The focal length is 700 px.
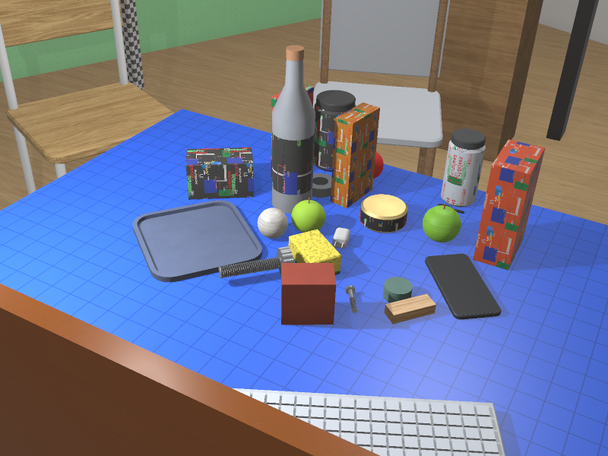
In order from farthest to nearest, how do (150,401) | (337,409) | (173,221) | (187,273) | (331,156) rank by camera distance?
(331,156) → (173,221) → (187,273) → (337,409) → (150,401)

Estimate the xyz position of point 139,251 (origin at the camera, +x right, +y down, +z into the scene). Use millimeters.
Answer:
(-278, 39, 1177)

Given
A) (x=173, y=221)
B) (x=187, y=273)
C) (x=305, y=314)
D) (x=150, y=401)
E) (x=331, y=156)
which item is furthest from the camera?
(x=331, y=156)

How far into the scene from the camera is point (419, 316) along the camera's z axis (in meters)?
1.05

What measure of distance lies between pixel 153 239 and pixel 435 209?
0.49 m

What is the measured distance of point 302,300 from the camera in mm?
1007

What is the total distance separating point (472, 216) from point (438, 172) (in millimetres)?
1639

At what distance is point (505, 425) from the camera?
0.88 m

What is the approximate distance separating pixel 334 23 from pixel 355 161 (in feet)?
4.03

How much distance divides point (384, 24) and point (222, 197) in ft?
4.14

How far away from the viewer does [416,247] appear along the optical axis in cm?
120.9

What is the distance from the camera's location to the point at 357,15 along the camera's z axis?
91.86 inches

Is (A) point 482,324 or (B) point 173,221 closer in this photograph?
(A) point 482,324

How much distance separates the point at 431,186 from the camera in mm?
1388

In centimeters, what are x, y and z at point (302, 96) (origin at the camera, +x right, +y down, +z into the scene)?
(-0.2, -22.3, 118.6)

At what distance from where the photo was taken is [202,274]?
112.4 centimetres

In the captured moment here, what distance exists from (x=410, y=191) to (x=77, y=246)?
0.63 m

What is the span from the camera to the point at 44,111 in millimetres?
2209

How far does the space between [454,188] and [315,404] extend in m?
0.58

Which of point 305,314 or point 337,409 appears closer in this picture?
point 337,409

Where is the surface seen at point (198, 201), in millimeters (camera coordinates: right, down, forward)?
(-199, -50, 1316)

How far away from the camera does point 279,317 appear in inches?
41.14
